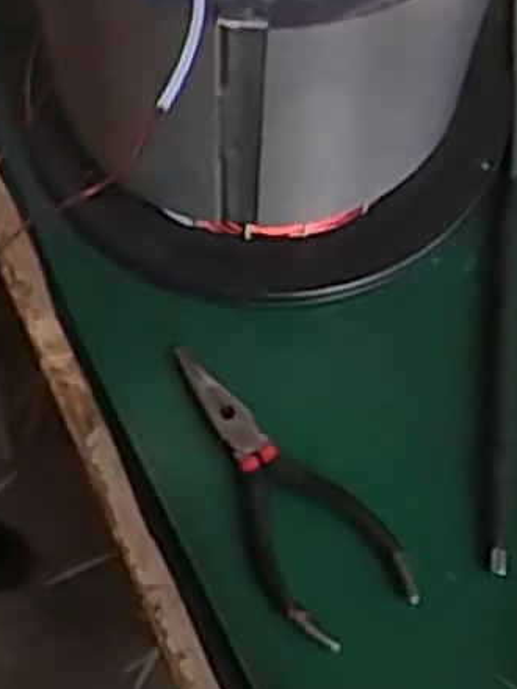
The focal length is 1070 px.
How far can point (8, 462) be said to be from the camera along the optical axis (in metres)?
1.227

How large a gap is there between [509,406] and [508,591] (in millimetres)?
76

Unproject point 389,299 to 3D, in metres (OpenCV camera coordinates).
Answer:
(0.053, -0.017, 0.443)

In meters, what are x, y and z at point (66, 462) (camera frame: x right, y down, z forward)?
(-0.222, 0.137, 1.222)

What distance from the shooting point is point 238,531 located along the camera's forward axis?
38.9 centimetres

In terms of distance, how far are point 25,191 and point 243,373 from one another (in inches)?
4.70

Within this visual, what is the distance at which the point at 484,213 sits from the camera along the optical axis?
1.487 feet

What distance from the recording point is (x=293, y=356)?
1.405ft

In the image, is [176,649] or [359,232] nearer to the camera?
[176,649]

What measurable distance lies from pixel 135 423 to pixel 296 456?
0.063m

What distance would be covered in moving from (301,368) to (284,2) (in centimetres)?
15.2

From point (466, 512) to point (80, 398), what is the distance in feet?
0.508

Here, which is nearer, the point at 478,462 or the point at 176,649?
the point at 176,649

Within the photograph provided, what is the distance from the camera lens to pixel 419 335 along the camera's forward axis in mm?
438

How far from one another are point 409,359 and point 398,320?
0.059 ft

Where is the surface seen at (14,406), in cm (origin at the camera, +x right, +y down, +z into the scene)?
(-28.7, 7.3, 125.0)

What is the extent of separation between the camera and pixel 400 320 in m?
0.441

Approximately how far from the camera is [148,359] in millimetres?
420

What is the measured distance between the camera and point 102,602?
3.810 ft

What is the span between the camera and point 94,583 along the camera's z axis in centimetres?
117.1
